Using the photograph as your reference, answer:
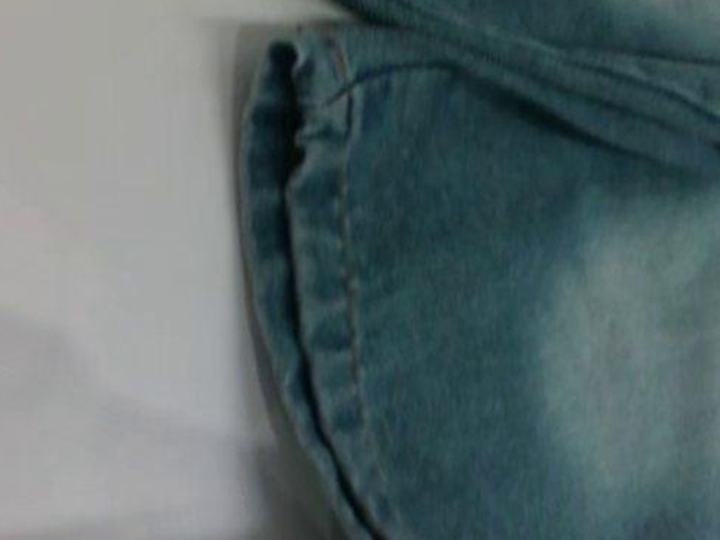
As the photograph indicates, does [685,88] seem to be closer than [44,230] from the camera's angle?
No

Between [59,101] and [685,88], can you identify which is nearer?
[59,101]

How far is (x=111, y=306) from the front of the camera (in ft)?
0.526

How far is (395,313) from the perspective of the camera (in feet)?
0.686

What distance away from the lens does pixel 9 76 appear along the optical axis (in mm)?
149

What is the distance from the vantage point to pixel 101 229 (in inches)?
6.28

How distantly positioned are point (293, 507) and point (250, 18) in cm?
10.3

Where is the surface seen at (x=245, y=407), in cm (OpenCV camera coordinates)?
(-2.3, 2.8, 18.0)

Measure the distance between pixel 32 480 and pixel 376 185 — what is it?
0.100 metres

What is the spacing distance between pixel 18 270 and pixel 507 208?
13.6 cm

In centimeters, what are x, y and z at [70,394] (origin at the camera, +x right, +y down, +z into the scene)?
(-5.0, 2.2, 15.4)

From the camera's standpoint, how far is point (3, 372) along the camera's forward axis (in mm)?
146

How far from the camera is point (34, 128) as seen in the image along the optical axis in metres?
0.152

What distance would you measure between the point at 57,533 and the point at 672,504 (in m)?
0.214

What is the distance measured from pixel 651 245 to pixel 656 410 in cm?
5.3

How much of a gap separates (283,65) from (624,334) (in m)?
0.151

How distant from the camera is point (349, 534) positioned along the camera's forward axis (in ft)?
0.651

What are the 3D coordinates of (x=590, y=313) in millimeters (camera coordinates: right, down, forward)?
(68, 13, 269)

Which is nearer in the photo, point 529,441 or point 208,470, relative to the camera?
point 208,470

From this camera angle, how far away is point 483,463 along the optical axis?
23.0cm

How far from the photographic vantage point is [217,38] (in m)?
0.180
